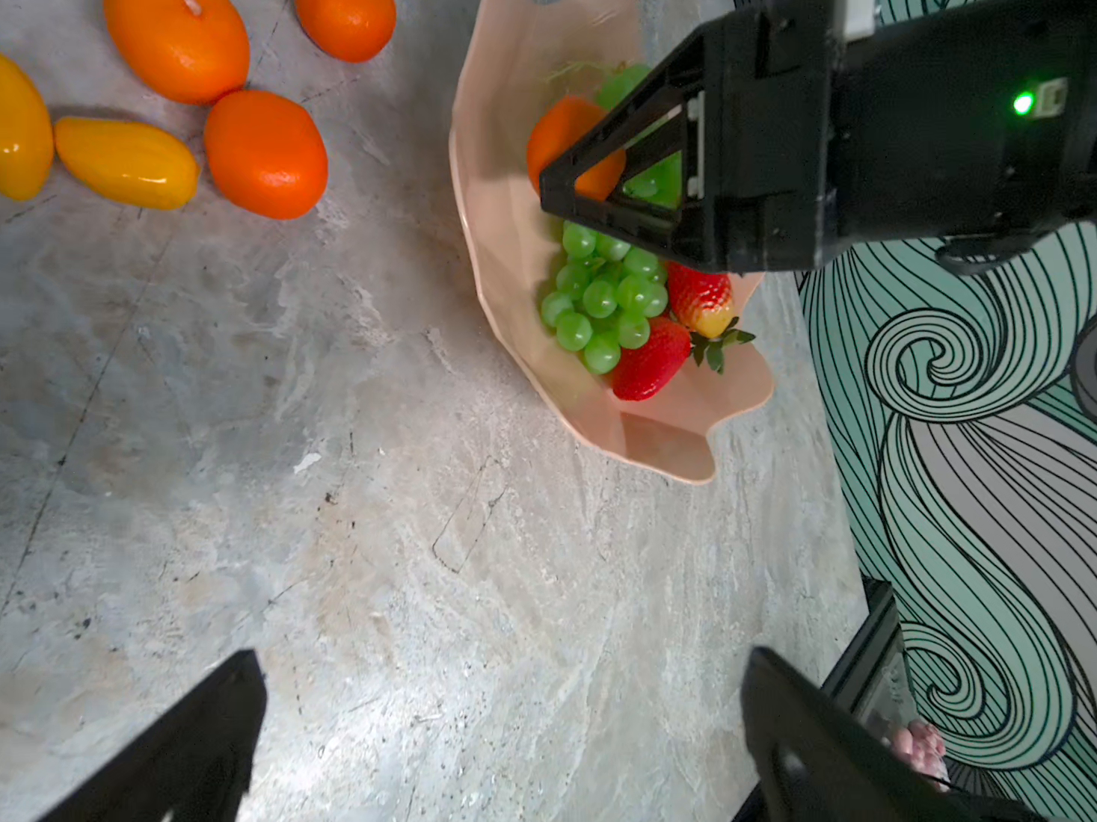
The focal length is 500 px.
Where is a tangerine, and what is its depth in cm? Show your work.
Location: (263, 138)
Edges: (248, 210), (283, 98)
Apparent span = sqrt((283 - 248)**2 + (210 - 98)**2) = 117 px
Actual span ~ 4.1 cm
Depth = focal length * actual span / apparent span = 500 * 4.1 / 117 = 17.5 cm
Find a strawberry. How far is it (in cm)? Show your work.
Location: (647, 365)
Edges: (619, 398), (681, 325)
Apparent span = sqrt((681 - 619)**2 + (398 - 325)**2) = 96 px
Actual span ~ 5.0 cm
Depth = focal length * actual span / apparent span = 500 * 5.0 / 96 = 26.0 cm
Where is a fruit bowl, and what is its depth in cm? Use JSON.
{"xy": [527, 42], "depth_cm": 24.5}
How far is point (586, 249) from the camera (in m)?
0.27
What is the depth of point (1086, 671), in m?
0.47
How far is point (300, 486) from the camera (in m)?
0.20
